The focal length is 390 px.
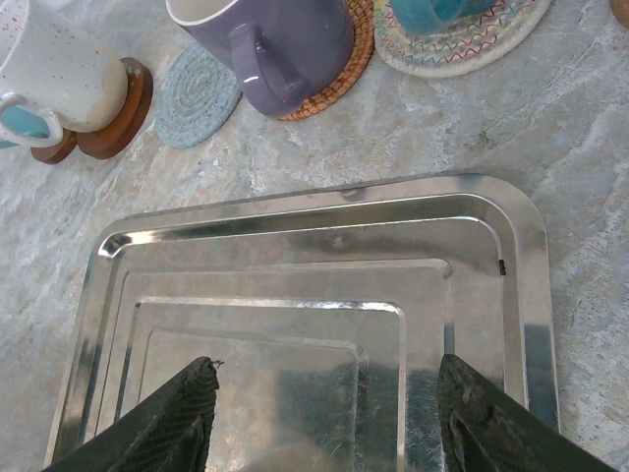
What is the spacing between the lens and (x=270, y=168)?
0.888 feet

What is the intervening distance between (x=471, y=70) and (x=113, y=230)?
0.30m

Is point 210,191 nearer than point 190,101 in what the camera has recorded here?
Yes

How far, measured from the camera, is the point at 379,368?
19.7cm

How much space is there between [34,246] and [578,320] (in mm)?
495

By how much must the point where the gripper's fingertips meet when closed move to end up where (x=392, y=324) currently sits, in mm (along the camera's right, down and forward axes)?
(36, 11, 104)

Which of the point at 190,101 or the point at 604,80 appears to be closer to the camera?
the point at 604,80

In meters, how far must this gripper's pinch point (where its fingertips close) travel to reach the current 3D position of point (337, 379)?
0.12

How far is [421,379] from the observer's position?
186 mm

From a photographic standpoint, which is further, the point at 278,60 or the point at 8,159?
the point at 8,159

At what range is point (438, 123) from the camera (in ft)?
0.70

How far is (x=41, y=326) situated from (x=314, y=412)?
12.29 inches

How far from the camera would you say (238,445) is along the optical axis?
22.6 cm

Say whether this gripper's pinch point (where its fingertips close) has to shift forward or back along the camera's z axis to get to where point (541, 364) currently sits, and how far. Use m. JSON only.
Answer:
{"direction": "forward", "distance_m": 0.063}

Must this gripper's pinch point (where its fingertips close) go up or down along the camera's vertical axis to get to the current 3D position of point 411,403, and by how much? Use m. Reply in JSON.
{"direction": "down", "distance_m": 0.046}

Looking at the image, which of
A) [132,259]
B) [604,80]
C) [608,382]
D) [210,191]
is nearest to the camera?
[608,382]

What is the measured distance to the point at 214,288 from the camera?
0.878 feet

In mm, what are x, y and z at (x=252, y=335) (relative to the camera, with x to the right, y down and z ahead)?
(-42, 62, 241)

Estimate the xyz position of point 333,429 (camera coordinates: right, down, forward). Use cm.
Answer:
(0.8, 10.1, 20.0)

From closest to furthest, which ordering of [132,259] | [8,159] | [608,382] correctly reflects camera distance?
[608,382], [132,259], [8,159]

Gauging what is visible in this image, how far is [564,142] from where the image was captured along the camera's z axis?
181mm

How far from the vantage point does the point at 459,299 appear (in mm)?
186

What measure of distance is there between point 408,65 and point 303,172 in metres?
0.09

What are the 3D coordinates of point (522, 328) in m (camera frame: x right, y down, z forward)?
(0.089, 0.040, 0.166)

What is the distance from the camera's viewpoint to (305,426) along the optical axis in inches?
8.21

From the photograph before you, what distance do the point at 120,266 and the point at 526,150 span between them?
31.5 centimetres

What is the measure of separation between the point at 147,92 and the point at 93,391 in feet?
0.89
